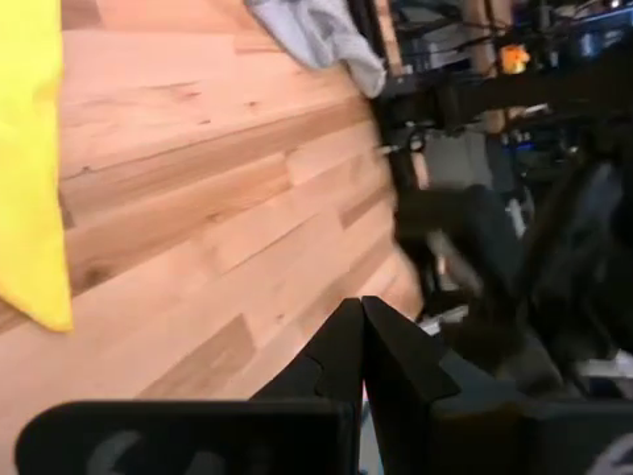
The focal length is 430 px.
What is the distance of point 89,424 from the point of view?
1.36 inches

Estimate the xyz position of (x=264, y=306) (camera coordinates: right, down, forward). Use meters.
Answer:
(-0.054, 0.073, 0.448)

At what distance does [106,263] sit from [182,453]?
1.013 ft

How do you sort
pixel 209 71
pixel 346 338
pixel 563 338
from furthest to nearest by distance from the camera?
pixel 209 71 > pixel 563 338 > pixel 346 338

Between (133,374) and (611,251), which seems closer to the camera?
(611,251)

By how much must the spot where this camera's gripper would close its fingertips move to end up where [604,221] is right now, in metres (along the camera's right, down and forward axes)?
(0.149, -0.029, 0.125)

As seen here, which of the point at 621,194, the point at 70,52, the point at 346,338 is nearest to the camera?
the point at 346,338

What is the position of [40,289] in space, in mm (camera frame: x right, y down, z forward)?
(-173, 33, 266)

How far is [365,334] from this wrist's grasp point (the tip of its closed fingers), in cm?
2.5

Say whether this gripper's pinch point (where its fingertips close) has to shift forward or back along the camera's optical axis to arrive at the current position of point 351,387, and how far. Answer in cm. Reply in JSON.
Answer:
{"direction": "back", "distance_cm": 4.8}

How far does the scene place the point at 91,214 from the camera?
304 mm

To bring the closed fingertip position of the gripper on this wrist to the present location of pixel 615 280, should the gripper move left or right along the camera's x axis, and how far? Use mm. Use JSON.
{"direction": "right", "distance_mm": 139}

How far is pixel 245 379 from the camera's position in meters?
0.414

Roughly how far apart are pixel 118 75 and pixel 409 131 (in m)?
0.514

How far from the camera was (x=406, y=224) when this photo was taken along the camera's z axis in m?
0.213

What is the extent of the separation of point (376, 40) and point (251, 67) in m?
0.349

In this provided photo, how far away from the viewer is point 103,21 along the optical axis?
328 mm

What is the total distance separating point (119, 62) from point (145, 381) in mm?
250

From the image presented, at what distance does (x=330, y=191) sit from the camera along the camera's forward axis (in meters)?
0.584

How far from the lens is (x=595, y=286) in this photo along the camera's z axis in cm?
21.4

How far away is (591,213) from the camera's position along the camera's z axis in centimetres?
23.6

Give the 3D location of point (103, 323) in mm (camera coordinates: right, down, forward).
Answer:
(-152, 62, 303)

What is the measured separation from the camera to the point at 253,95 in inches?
18.50

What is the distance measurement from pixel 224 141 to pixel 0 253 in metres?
0.225

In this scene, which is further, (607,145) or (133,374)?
(133,374)

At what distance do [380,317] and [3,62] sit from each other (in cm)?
29.7

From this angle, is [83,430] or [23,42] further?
[23,42]
